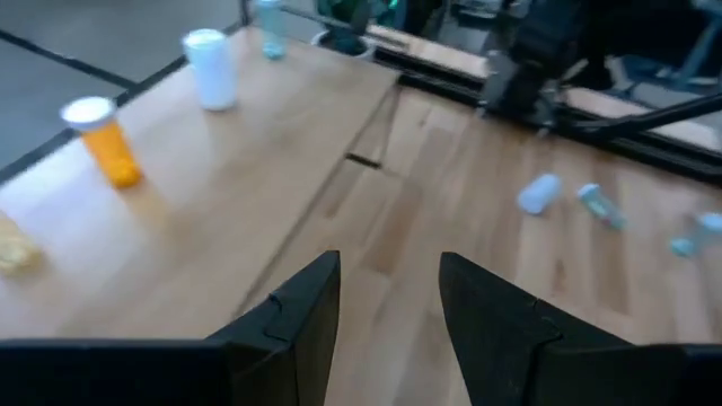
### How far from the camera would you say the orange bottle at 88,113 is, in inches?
~8.7 in

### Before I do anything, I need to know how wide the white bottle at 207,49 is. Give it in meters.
~0.032 m

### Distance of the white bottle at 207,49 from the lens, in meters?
~0.289 m

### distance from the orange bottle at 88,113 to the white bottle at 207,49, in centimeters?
~10.7 cm

